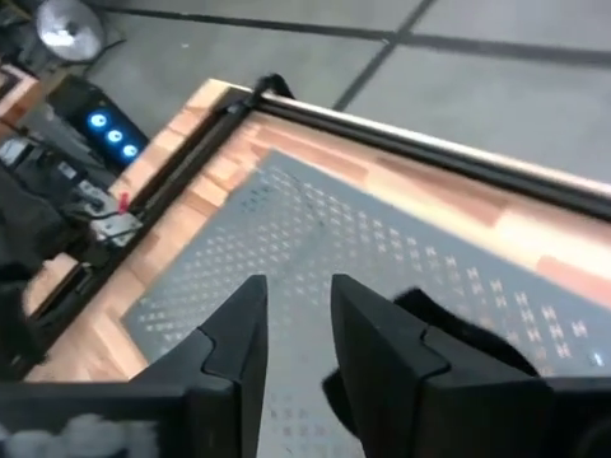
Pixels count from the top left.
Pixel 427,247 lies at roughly 30.7 cm from the camera.
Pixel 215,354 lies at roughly 6.4 cm from the camera.
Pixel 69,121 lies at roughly 191.7 cm from the camera.
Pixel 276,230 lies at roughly 36.9 cm from the camera.
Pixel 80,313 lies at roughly 63.9 cm from the camera.
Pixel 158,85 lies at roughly 274.1 cm from the camera.
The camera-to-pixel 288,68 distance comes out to 225.4 cm.
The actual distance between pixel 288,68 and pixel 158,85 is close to 103.7 cm.
